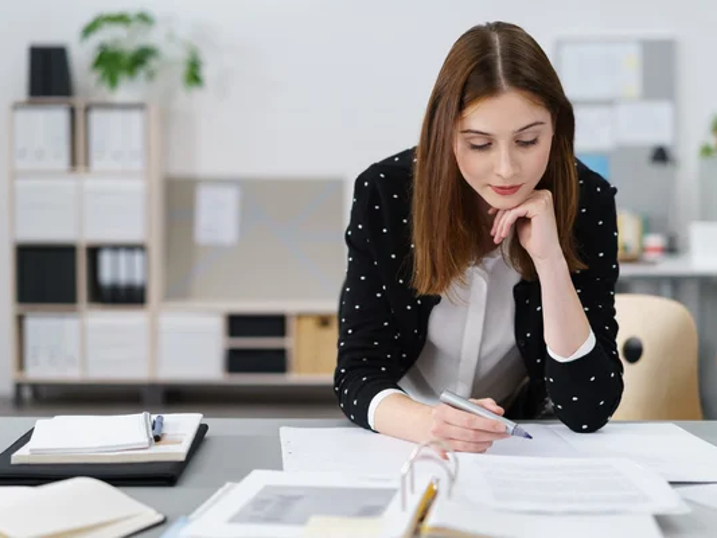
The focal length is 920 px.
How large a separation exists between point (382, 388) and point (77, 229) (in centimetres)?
341

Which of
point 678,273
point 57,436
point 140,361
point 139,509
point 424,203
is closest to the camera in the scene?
point 139,509

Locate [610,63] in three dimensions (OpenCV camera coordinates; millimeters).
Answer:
(1309, -1068, 4775)

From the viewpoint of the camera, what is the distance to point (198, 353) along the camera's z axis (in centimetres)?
457

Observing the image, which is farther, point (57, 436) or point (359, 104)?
point (359, 104)

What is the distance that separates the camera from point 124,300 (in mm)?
4572

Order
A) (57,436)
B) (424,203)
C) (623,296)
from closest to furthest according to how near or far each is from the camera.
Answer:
1. (57,436)
2. (424,203)
3. (623,296)

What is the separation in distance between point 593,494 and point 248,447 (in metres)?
0.52

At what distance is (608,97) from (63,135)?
2.78 metres

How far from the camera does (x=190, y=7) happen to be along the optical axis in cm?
477

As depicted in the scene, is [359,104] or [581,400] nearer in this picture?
[581,400]

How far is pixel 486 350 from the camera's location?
1.67 m

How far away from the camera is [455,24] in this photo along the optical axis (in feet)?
15.6

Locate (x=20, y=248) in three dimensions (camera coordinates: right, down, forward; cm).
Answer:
(-167, -10, 457)

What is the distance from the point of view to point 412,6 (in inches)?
187

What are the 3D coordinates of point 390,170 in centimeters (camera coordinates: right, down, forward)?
(6, -18, 166)

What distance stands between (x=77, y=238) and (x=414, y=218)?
3289 millimetres

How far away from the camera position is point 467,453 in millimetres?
1166

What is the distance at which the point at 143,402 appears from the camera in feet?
15.4

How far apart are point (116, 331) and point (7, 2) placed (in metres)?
1.81

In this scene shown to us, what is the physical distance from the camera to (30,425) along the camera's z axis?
1419 millimetres

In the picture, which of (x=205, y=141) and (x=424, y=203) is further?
(x=205, y=141)

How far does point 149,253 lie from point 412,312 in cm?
316
